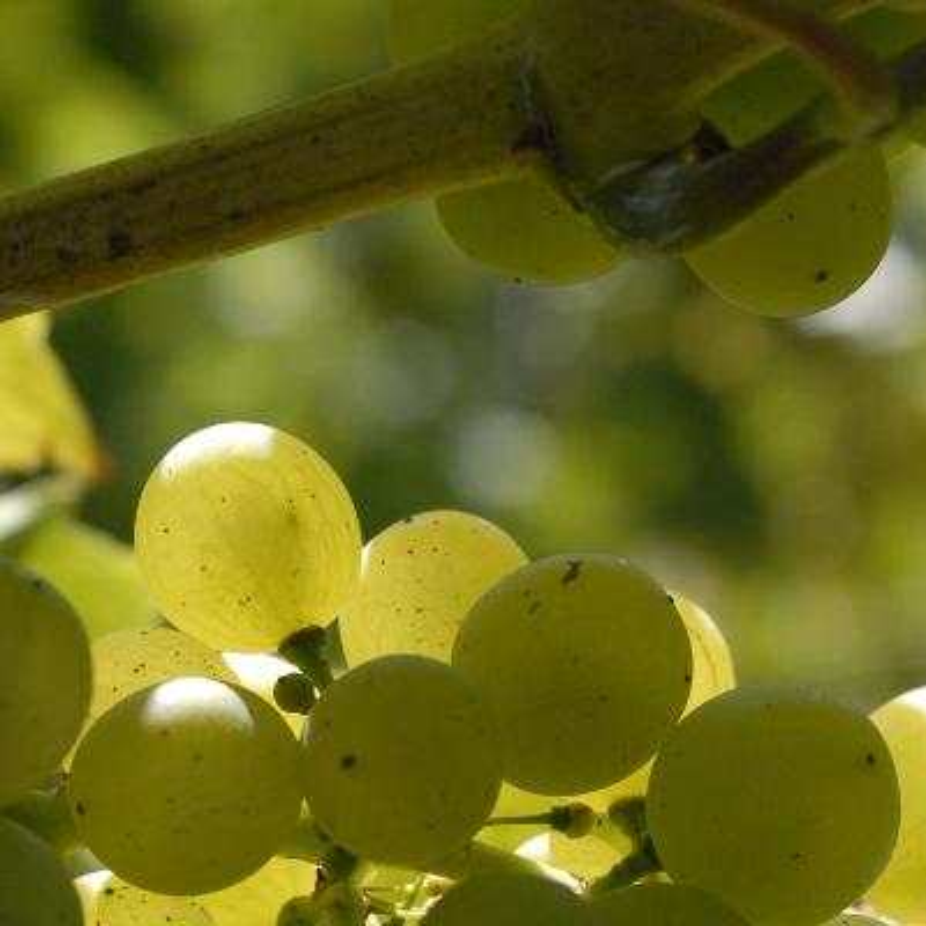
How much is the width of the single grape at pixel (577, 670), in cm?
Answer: About 1.5cm across.
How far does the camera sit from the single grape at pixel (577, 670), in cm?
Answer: Estimated at 21.3cm.
